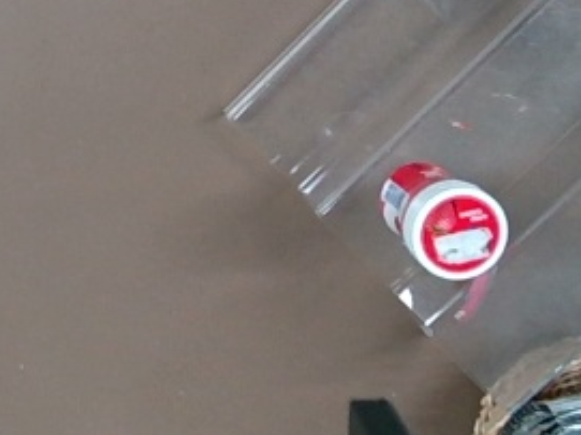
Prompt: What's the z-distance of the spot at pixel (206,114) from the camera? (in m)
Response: It's roughly 0.614 m from the lens.

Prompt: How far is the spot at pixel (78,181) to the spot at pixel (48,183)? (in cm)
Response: They're about 2.2 cm apart.

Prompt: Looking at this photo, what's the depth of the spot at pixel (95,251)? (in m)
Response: About 0.631 m.

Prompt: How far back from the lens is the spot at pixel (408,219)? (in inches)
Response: Estimated at 17.8 in.

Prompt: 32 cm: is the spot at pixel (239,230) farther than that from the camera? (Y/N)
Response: Y.

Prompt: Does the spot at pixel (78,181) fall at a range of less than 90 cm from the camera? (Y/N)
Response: Y.

